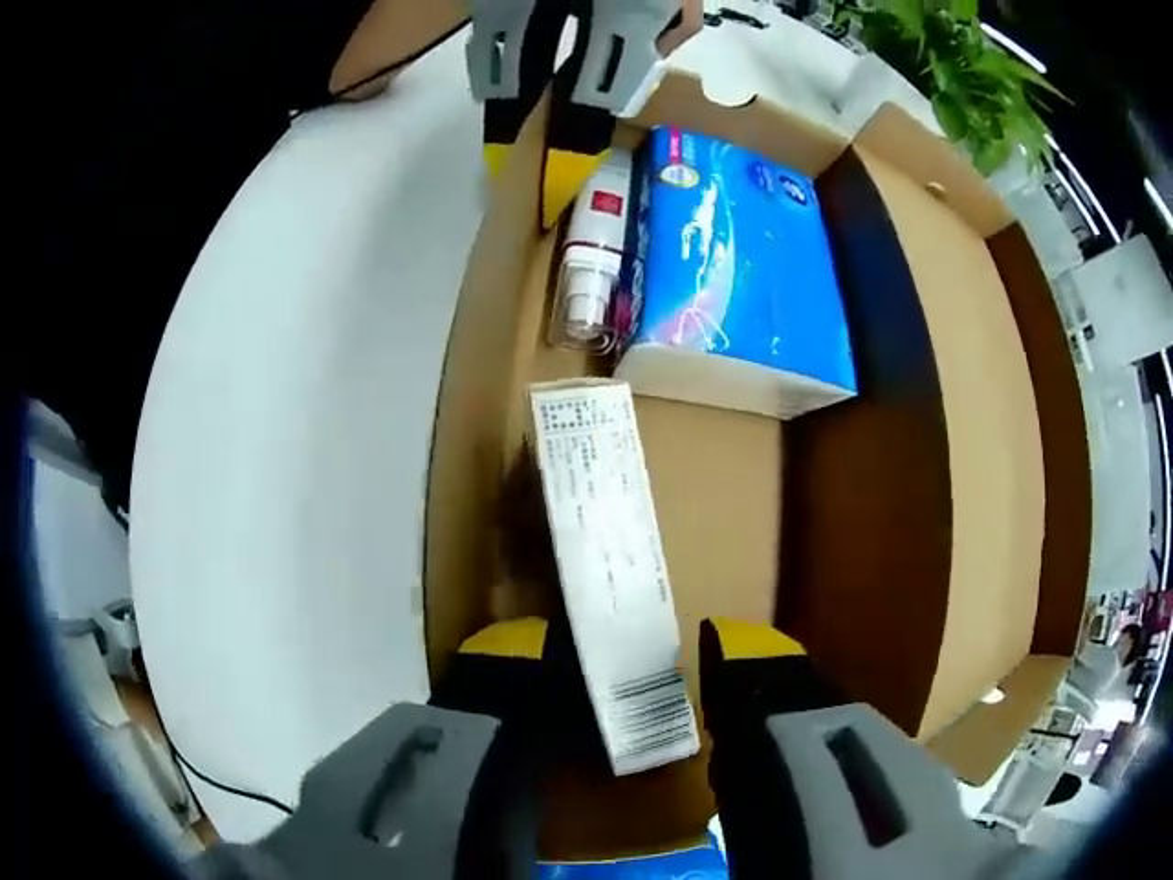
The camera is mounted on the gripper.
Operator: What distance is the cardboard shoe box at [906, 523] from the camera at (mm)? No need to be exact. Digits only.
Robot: 114
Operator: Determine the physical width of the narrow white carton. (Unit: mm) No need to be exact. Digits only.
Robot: 27
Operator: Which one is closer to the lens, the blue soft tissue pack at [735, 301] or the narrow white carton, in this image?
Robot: narrow white carton
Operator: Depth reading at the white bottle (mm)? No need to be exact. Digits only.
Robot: 150
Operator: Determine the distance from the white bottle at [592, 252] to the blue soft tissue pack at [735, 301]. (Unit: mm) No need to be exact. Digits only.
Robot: 65
